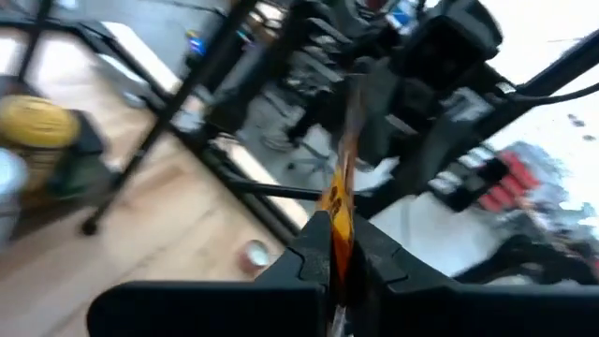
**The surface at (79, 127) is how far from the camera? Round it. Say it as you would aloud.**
Thirty centimetres

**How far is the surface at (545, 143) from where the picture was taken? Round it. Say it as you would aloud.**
Three hundred fifty-six centimetres

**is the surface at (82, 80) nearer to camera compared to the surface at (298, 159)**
Yes

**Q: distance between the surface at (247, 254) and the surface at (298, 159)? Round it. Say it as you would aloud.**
Two hundred sixteen centimetres

